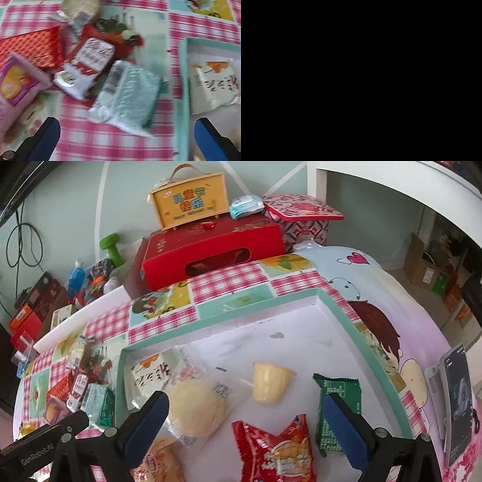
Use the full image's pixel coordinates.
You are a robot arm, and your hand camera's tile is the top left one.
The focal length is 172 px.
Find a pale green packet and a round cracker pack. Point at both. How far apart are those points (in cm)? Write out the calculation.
Pale green packet: pixel (127, 97), depth ≈ 15.9 cm
Round cracker pack: pixel (80, 5), depth ≈ 19.8 cm
Gap across the image ≈ 12.1 cm
Depth gap = 19.8 - 15.9 = 3.9 cm
Distance = √(gap across the image² + depth gap²) = √(12.1² + 3.9²) = 12.7 cm
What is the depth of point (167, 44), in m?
0.215
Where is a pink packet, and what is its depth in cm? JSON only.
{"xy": [6, 95], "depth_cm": 14.0}
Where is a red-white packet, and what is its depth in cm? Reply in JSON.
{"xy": [85, 67], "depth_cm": 17.0}
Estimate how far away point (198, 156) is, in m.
0.137
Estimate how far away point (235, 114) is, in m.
0.178
